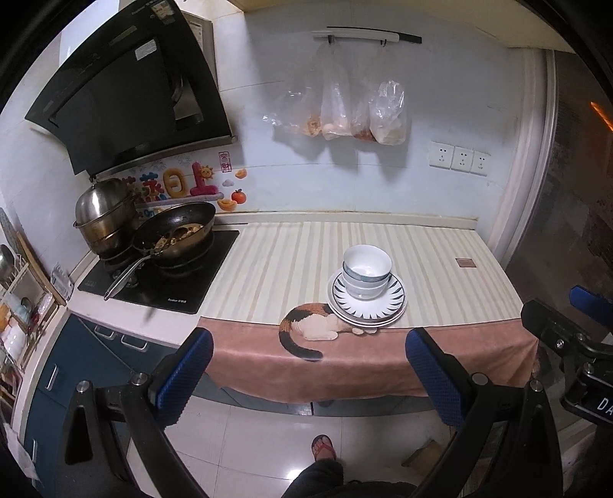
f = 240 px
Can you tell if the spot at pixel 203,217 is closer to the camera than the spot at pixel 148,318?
no
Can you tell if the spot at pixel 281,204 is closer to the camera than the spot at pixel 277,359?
no
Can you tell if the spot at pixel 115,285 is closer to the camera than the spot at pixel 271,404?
yes
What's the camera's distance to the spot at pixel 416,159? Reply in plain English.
I'd estimate 701 mm.
